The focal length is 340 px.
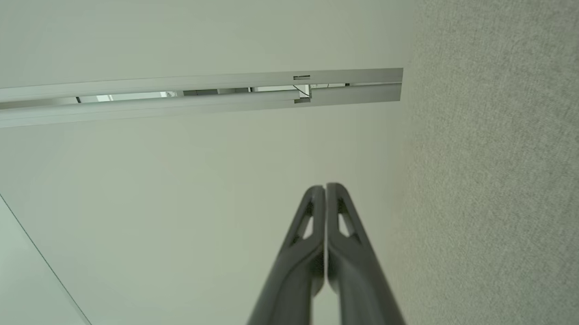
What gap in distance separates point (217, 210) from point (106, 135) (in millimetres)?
314

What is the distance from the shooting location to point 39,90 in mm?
729

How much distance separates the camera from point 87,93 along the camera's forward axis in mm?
737

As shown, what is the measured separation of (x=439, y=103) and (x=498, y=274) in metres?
0.146

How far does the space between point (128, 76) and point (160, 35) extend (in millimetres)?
116

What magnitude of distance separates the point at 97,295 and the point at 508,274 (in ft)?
3.823

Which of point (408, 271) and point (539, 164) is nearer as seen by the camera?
point (539, 164)

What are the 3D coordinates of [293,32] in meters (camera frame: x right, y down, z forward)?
(0.009, -0.259, 0.674)

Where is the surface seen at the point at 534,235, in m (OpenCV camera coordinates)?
(0.134, 0.040, 0.173)

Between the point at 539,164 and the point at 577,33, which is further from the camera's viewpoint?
the point at 539,164

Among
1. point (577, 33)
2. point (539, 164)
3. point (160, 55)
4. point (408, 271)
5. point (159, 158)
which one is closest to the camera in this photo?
point (577, 33)

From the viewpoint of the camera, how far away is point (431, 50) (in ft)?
0.994

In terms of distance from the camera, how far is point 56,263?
975mm

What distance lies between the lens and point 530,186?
0.175 m

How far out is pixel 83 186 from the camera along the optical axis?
0.846 meters

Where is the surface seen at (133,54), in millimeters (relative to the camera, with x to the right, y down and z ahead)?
(-314, -219, 702)

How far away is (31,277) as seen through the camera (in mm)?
1004

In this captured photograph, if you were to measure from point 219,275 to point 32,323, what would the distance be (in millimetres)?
668

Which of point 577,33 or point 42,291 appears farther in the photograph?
point 42,291

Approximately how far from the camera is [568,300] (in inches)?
5.98

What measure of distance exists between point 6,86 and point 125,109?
25.2 cm

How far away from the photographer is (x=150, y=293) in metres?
1.057

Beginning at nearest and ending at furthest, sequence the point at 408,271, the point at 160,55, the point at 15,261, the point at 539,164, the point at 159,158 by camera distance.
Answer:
the point at 539,164 < the point at 408,271 < the point at 160,55 < the point at 159,158 < the point at 15,261
